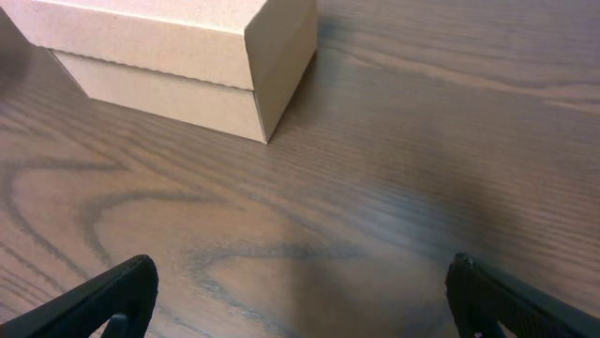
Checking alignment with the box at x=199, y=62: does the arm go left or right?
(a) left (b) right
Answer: a
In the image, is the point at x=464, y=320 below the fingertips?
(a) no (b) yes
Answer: b
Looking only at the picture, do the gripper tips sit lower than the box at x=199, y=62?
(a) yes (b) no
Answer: a
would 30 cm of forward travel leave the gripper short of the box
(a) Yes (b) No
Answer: b
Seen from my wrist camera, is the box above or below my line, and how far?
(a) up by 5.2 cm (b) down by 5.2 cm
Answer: a
